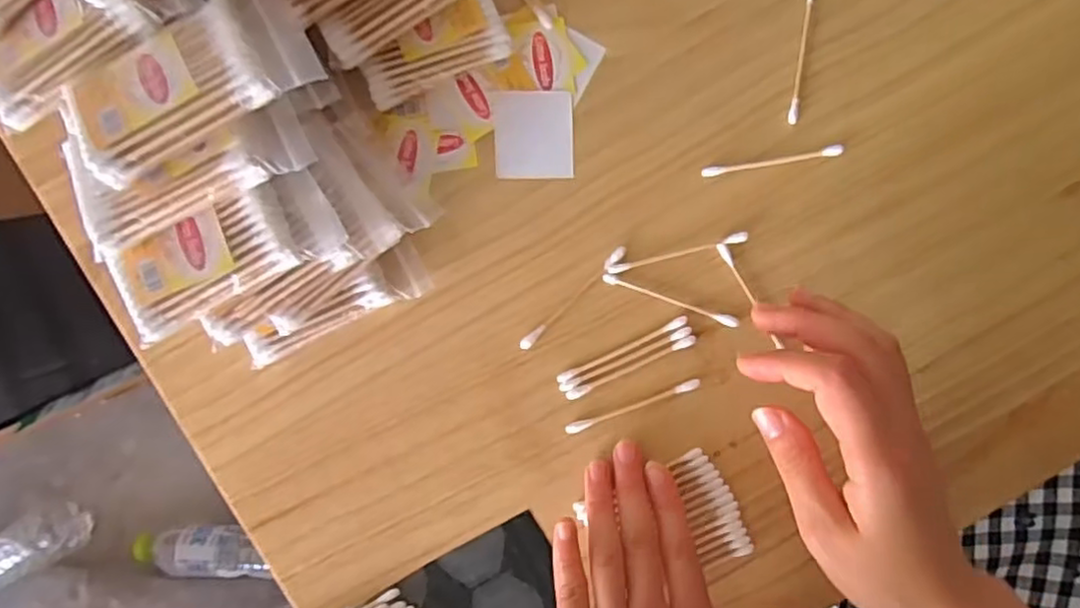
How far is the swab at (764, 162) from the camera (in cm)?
34.2
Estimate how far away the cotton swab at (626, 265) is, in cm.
34.2
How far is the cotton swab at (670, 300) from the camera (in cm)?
34.3
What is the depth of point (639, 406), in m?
0.34
